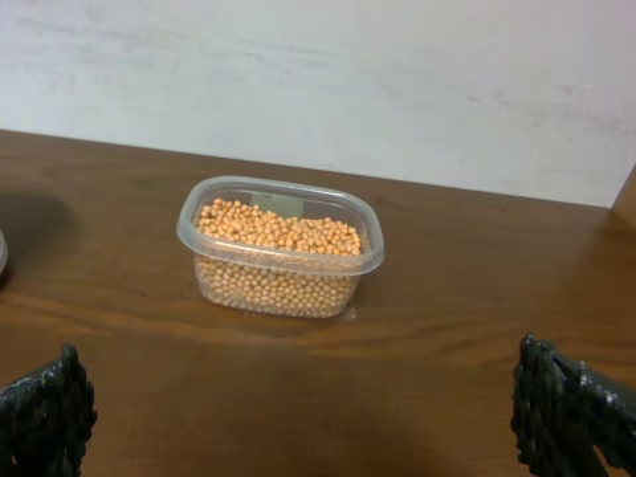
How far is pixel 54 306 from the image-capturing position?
31.5cm

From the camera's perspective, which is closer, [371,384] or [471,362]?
[371,384]

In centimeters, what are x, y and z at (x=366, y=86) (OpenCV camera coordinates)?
(6.2, -19.7, 56.1)

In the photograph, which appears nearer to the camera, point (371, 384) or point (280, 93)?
point (371, 384)

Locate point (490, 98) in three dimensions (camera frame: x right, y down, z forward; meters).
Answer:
(0.230, -0.186, 0.584)

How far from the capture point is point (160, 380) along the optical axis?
0.913 ft

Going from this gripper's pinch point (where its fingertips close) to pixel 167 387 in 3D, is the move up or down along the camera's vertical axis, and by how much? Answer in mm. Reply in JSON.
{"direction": "down", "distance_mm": 63}

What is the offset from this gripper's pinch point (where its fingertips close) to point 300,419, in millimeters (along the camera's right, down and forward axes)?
(-6, 81, 180)

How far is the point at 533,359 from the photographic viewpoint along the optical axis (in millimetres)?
87

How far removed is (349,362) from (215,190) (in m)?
0.181

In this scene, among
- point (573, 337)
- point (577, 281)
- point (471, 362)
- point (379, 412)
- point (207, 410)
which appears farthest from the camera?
point (577, 281)

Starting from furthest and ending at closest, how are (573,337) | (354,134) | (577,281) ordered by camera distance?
(354,134) → (577,281) → (573,337)

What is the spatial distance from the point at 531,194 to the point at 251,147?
1.403 feet

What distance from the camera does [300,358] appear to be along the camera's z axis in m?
0.317

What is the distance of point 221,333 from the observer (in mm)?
324

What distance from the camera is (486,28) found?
53.7 cm

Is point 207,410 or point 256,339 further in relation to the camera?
point 256,339

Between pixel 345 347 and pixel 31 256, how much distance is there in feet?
0.916

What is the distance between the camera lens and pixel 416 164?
24.68 inches

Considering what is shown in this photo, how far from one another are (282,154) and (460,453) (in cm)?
43.6

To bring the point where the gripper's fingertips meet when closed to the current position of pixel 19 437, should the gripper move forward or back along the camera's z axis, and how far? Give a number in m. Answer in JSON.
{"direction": "back", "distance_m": 0.023}

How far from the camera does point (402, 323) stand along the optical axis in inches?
14.62

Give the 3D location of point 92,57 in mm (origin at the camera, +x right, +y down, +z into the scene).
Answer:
(-280, -224, 512)

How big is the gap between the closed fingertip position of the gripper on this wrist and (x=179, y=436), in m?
0.191

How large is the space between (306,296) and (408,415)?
0.110 metres

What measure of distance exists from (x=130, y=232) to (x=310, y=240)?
0.184 metres

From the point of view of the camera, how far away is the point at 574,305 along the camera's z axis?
442 millimetres
